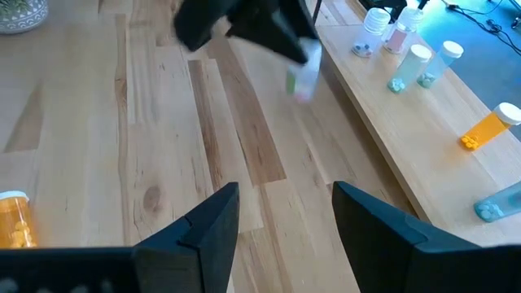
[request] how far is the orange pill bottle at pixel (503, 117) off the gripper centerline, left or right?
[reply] 24.5 centimeters to the right
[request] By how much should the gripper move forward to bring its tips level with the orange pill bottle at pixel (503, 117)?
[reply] 17.8 centimeters
